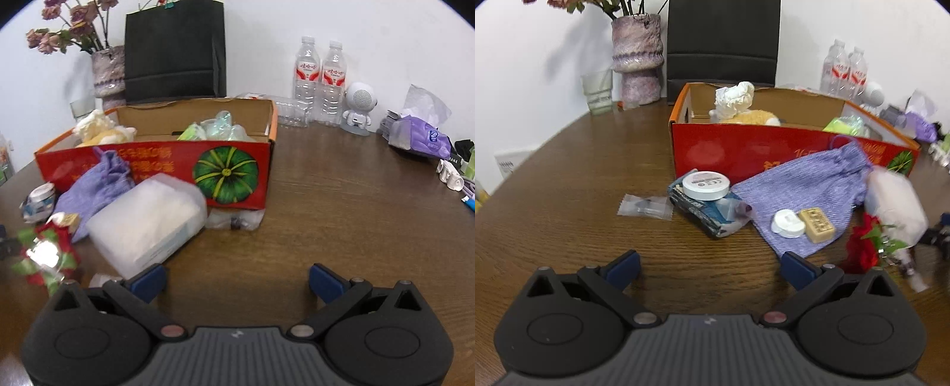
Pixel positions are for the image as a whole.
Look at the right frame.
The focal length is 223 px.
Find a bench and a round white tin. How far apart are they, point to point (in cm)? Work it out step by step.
Bench: pixel (579, 178), depth ≈ 24.8 cm
Round white tin: pixel (705, 185), depth ≈ 18.5 cm
Gap in the image plane ≈ 16.5 cm
Depth gap = 24.8 - 18.5 = 6.3 cm
Straight-line distance = √(gap in the image plane² + depth gap²) = √(16.5² + 6.3²) = 17.7 cm
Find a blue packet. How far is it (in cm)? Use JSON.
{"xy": [704, 208], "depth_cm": 17.3}
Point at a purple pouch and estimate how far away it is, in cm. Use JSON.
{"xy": [808, 190], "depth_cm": 20.6}
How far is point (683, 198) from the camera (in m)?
0.18
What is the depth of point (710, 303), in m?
0.13
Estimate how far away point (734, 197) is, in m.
0.19
